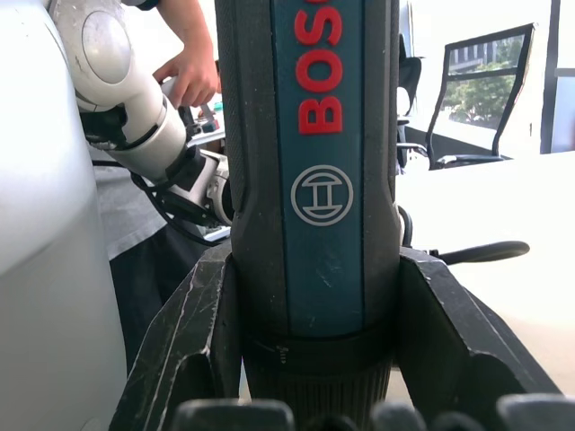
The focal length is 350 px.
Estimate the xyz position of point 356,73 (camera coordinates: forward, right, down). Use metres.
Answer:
(0.061, 0.012, -0.024)

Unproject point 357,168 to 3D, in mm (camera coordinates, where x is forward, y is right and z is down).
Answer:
(65, 13, -8)

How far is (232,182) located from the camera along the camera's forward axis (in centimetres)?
7.2

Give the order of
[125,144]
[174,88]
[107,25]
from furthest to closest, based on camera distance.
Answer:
[174,88], [125,144], [107,25]

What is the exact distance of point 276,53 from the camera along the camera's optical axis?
0.061 meters

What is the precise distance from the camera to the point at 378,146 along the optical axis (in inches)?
2.55

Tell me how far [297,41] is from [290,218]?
3.1 centimetres

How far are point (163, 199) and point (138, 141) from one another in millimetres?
74

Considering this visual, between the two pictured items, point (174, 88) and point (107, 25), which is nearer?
point (107, 25)

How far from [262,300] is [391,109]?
0.149 ft

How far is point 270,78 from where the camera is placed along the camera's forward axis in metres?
0.061

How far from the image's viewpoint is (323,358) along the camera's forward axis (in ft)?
0.238

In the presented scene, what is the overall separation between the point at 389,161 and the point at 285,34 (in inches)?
1.17

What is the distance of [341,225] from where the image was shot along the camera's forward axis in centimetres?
6.7

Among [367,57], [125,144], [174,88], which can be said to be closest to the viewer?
[367,57]

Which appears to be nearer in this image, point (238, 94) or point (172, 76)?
point (238, 94)

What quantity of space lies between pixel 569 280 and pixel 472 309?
0.327 metres

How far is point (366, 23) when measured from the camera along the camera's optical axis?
0.060m

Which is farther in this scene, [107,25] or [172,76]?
[172,76]

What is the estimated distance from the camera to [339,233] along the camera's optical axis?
67 mm

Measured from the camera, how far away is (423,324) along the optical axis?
0.067 metres

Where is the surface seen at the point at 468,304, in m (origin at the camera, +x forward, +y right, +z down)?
(0.062, 0.033, 0.017)
